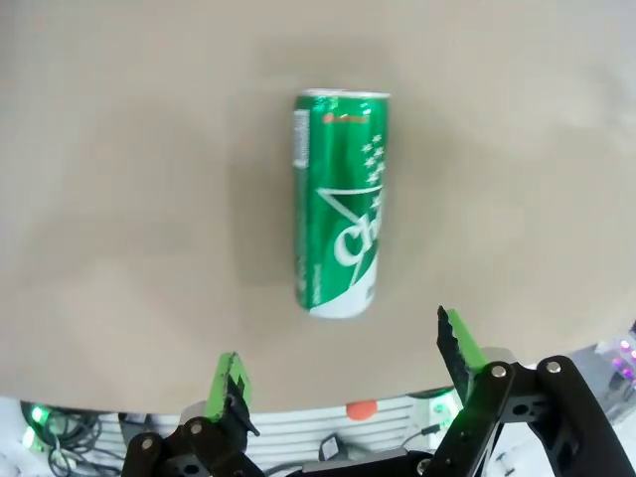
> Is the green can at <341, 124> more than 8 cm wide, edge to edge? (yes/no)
No
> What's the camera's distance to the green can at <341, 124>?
It's about 17.7 cm away.
